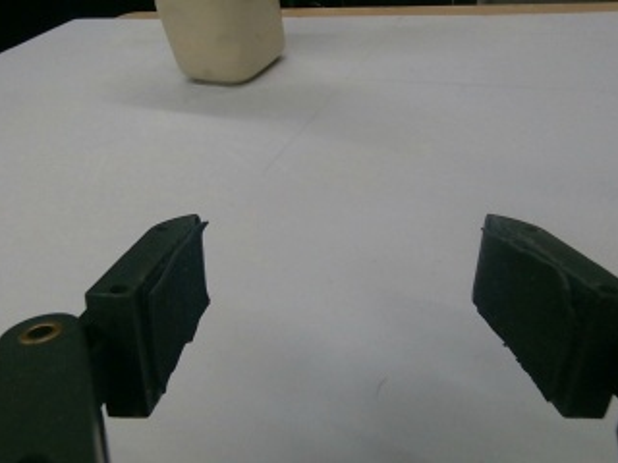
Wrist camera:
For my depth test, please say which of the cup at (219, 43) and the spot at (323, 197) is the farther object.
cup at (219, 43)
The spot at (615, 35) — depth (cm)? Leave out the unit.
32.0
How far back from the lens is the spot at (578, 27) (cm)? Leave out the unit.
34.0
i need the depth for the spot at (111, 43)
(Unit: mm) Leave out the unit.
509
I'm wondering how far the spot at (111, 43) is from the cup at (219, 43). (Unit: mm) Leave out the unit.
265
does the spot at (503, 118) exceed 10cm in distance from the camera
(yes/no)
Yes
